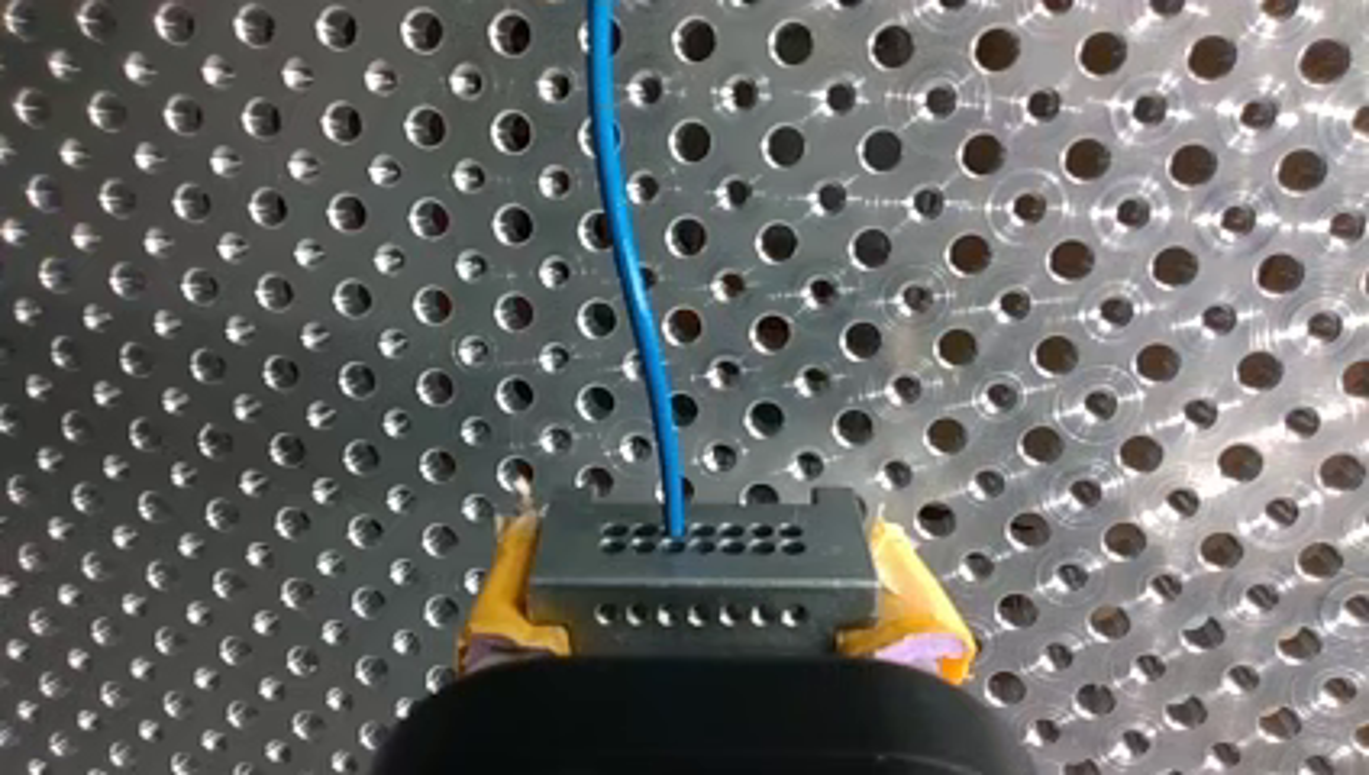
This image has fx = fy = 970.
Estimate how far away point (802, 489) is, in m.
0.226
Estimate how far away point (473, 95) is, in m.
0.216
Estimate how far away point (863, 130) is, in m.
0.202
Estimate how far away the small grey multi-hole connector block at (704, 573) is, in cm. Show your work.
Real size ~ 4.1 cm
Edge pixels: (530, 578), (872, 570)
Apparent size = sqrt((872 - 530)**2 + (578 - 570)**2) = 342 px
Distance from the camera = focal length * real size / apparent size = 970 * 4.1 / 342 = 11.6 cm
